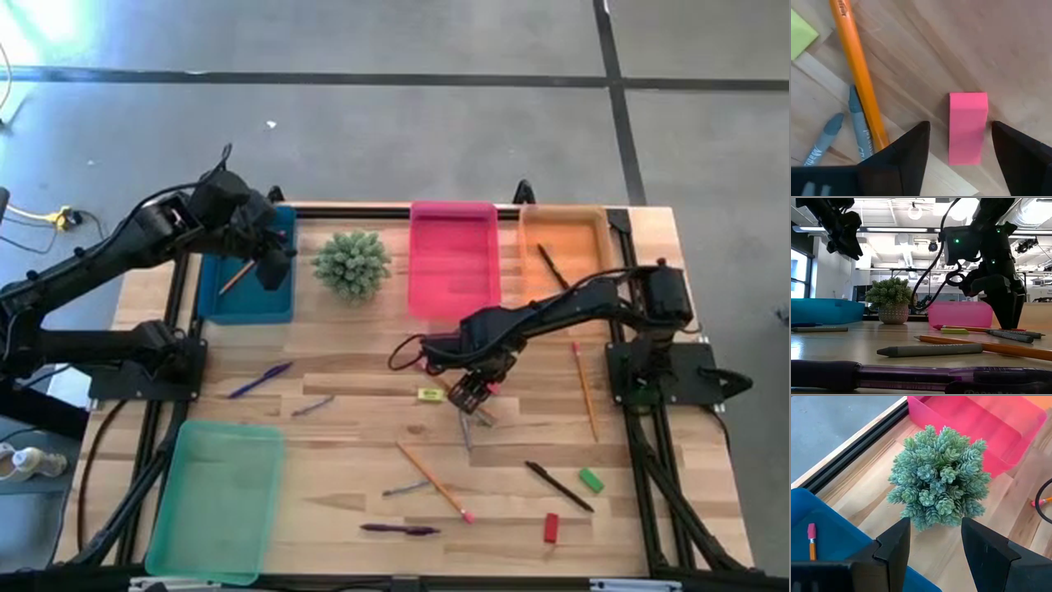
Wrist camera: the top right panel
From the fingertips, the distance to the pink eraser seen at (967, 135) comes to 0.6 cm.
